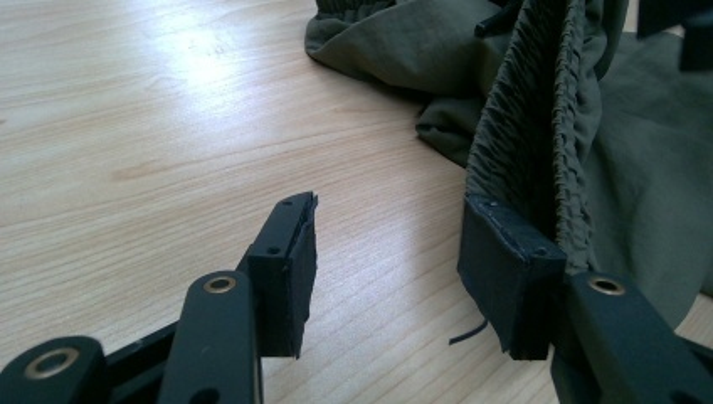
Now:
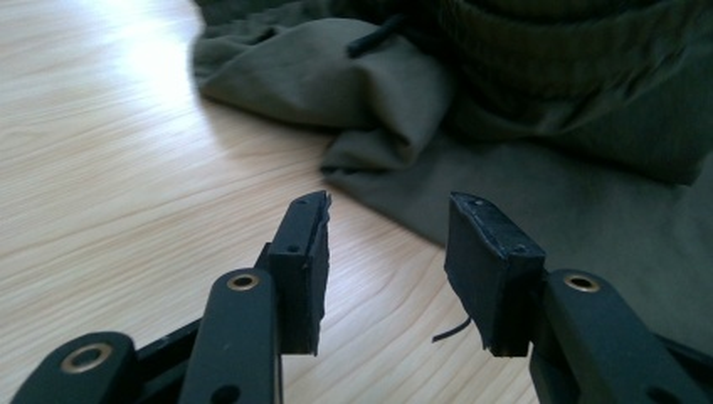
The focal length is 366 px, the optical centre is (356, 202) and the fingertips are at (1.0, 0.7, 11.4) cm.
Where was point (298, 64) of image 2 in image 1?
[418, 32]
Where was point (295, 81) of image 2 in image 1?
[413, 47]
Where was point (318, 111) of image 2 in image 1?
[428, 77]
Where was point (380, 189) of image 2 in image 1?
[469, 148]
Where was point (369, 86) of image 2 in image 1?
[483, 62]
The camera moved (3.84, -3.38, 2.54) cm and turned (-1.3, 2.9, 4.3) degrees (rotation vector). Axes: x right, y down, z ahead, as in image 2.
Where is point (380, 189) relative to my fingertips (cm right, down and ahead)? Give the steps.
In image 1: (469, 148)
Lens distortion: small
With the camera's turn undone = (469, 148) rotated by (1.3, -2.9, -4.3) degrees = (445, 133)
Disparity in x = 445 − 380 = 65 px
Pixels from centre = 445 − 356 = 89 px
Depth = (focal length × move right − pixels from centre × move ahead) / disparity = (366 × 3.84 − 89 × 2.54) / 65 = (1405.44 − 226.06) / 65 = 1179.38 / 65 = 18.1 cm
Right of the camera = (x − centre x) × depth / focal length = (380 − 356) × 18.1 / 366 = 1.2 cm
Down from the camera = (y − centre y) × depth / focal length = (189 − 202) × 18.1 / 366 = -0.6 cm
Offset = (right, down, depth) − fingertips = (1.2, -0.6, 18.1) − (1.0, 0.7, 11.4) = (0.2, -1.3, 6.7) cm
Between the fingers? no
